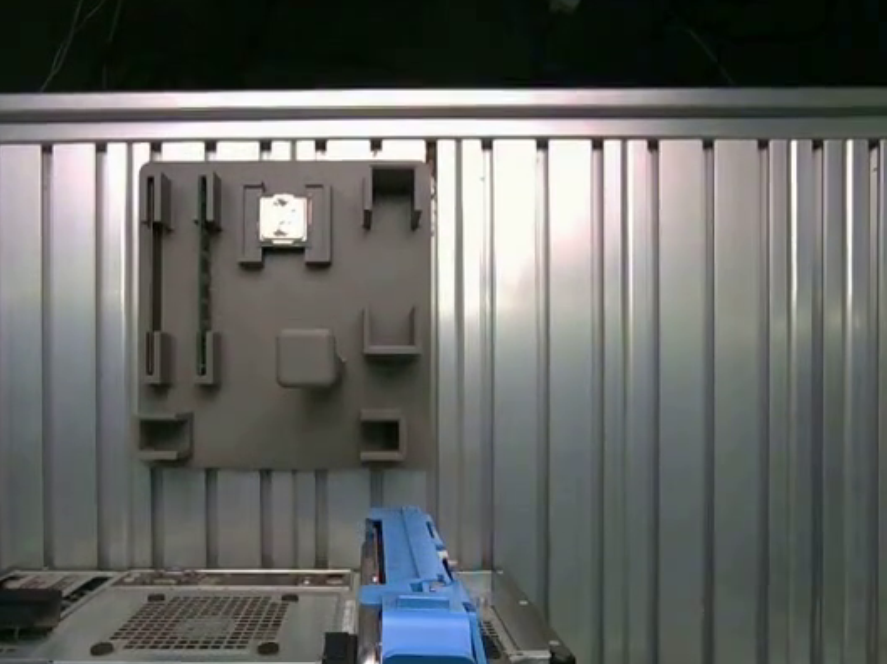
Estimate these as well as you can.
The camera is separated from the case by 0.357 m.
In this image, the depth of the grey holder plate is roughly 0.469 m.
